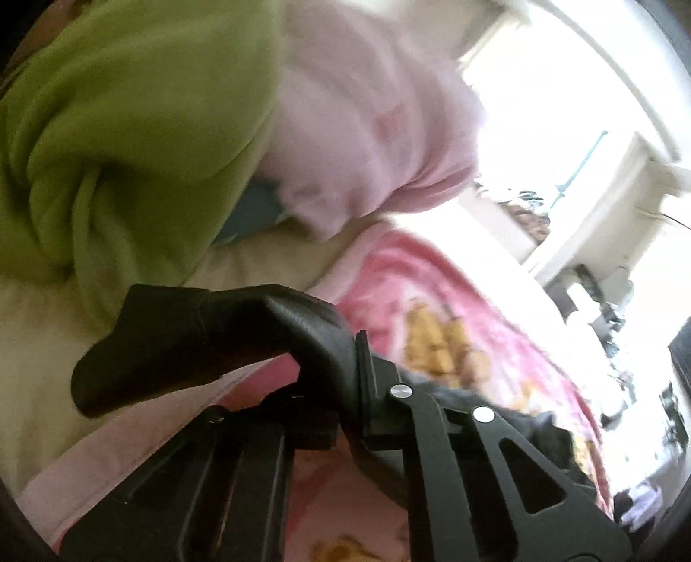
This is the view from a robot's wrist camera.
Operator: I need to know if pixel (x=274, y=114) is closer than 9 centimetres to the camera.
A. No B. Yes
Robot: A
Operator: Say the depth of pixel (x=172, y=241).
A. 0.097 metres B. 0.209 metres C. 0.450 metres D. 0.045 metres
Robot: B
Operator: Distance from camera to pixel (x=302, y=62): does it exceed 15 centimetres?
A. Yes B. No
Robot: A
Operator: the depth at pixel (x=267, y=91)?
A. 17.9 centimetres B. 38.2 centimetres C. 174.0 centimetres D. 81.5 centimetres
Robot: A
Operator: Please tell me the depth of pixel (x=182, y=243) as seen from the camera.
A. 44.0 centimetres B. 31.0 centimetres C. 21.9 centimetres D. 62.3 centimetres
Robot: C
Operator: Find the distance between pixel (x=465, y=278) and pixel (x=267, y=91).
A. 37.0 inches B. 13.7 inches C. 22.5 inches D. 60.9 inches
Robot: C
